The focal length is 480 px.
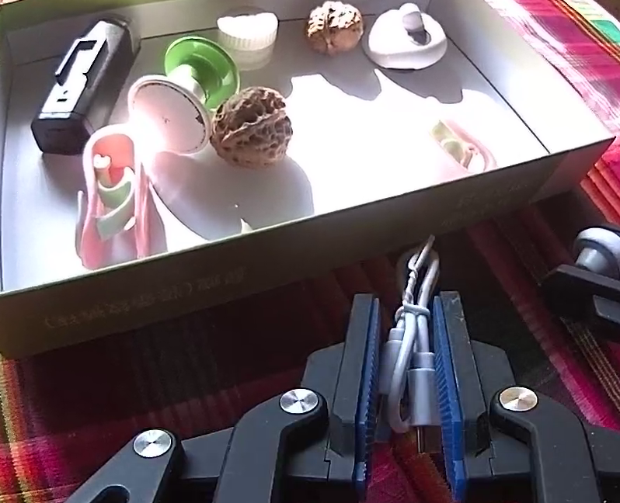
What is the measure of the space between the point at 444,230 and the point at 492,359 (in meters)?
0.083

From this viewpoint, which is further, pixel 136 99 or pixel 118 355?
pixel 136 99

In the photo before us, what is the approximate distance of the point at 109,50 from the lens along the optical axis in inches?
6.68

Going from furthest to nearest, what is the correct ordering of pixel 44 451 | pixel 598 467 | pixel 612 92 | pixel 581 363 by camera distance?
1. pixel 612 92
2. pixel 581 363
3. pixel 44 451
4. pixel 598 467

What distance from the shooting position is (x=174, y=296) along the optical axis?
129 mm

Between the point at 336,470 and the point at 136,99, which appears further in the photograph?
the point at 136,99

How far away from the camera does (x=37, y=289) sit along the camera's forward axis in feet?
0.331

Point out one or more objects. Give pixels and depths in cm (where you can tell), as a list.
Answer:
- open green box (265, 279): 14.1 cm
- white holder (409, 38): 20.9 cm
- coiled white USB cable (410, 341)
- green-and-white spool (187, 92): 15.1 cm

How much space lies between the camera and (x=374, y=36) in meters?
0.215

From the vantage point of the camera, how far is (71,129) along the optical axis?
154 mm

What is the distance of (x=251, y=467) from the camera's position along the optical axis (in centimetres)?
6.9

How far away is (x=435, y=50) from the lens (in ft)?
0.684

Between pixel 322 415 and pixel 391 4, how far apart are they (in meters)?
0.238

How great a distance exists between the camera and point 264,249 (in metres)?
0.127

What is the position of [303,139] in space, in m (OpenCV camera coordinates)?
(-0.003, -0.044, 0.188)

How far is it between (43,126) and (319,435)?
14.4 centimetres

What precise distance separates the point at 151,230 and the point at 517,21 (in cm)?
27.9

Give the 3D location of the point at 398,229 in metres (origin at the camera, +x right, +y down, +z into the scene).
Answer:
(0.028, -0.007, 0.151)
